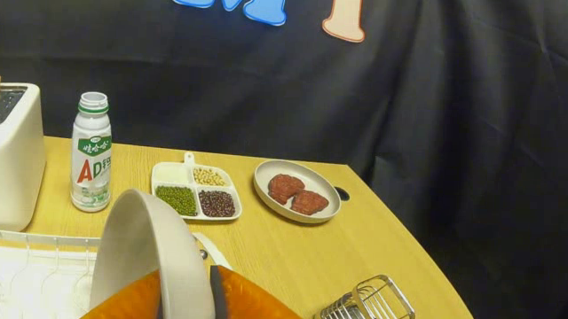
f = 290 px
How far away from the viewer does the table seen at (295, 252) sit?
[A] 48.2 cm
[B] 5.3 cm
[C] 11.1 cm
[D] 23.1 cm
[A] 48.2 cm
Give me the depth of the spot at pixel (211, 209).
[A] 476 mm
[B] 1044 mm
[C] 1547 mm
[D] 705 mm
[A] 476 mm
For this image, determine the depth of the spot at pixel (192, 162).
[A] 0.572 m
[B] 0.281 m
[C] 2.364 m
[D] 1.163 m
[A] 0.572 m
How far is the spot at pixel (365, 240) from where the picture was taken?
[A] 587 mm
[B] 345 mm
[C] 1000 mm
[A] 587 mm
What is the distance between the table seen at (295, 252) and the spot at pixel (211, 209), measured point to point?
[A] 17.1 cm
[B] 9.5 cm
[A] 17.1 cm
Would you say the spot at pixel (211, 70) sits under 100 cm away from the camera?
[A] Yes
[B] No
[A] Yes
